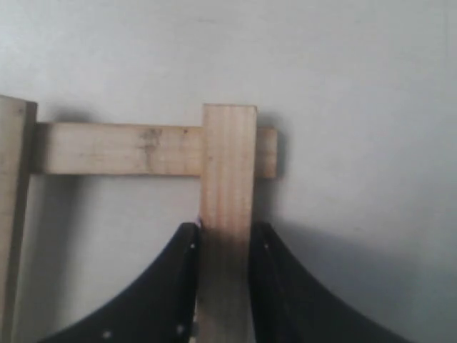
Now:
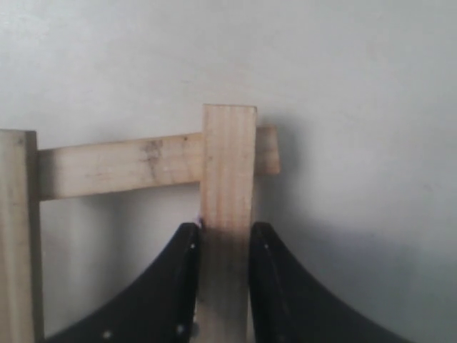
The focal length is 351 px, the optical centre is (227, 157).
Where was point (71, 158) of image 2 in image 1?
moved
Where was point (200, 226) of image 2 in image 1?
on the gripper
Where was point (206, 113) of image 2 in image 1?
moved
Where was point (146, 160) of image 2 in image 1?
moved
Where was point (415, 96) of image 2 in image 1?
out of view
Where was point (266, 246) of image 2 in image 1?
on the gripper
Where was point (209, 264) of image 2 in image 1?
on the gripper
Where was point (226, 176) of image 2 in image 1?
moved
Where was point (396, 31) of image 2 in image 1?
out of view
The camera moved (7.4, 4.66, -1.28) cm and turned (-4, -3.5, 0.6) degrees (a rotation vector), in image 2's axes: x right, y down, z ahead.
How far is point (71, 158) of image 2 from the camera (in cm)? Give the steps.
In image 1: it moved, so can't triangulate
Depth ≈ 11.0 cm
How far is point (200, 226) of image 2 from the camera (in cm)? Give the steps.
In image 1: it moves with the camera, so can't triangulate
Depth ≈ 10.7 cm
